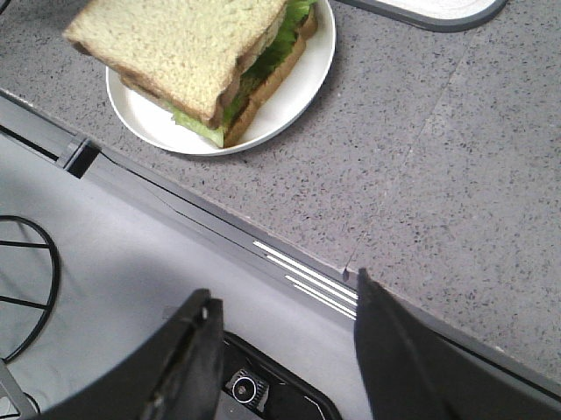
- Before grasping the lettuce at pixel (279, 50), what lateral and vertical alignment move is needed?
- Left 0.4cm and up 6.3cm.
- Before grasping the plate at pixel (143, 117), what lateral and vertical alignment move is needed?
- Left 10.9cm and up 1.3cm.
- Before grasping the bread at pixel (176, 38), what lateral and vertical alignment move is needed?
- Left 7.2cm and up 7.0cm.
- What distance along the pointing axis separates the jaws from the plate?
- 23.9cm.
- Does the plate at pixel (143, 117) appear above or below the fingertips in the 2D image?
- Above.
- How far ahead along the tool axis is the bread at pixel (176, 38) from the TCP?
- 20.9cm.
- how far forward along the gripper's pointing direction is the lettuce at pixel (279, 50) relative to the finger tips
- 23.1cm.
